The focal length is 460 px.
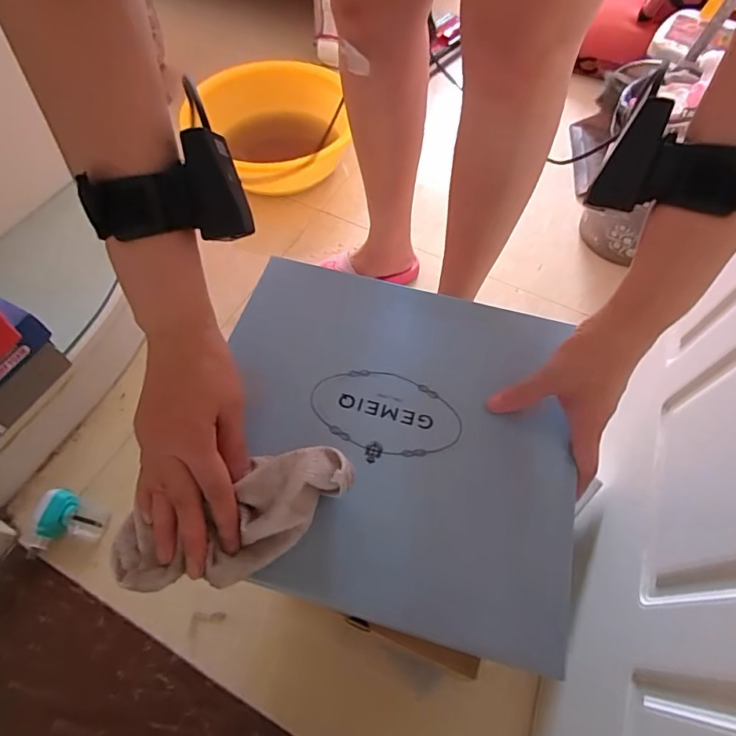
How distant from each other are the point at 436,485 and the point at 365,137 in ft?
1.611

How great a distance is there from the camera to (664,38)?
970 millimetres

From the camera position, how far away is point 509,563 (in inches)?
13.04

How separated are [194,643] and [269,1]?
4.440ft

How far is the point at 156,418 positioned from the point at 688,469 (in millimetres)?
471

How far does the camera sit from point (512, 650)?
0.308m

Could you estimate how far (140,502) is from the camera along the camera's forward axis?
0.335 meters

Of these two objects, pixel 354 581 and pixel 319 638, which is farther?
pixel 319 638

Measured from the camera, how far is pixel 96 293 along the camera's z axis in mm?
714

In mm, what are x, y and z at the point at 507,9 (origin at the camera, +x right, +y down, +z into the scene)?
(122, -315, 406)

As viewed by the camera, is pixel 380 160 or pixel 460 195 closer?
pixel 460 195

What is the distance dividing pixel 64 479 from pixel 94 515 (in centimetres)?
7.7

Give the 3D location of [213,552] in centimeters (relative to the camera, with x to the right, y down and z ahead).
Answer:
(-10.5, 12.5, 31.3)

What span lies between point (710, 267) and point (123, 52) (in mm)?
376

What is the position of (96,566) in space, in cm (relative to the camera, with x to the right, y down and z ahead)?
(-37.4, 27.3, 63.6)

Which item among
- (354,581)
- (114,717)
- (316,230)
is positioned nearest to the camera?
(354,581)

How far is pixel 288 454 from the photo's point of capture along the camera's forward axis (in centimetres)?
32.5

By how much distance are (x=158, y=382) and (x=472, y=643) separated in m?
0.289

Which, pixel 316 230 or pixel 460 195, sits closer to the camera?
pixel 460 195

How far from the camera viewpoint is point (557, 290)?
0.926 metres

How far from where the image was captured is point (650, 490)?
48.7 centimetres

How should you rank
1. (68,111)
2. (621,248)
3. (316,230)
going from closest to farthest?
(68,111), (621,248), (316,230)

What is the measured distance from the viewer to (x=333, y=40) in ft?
3.938
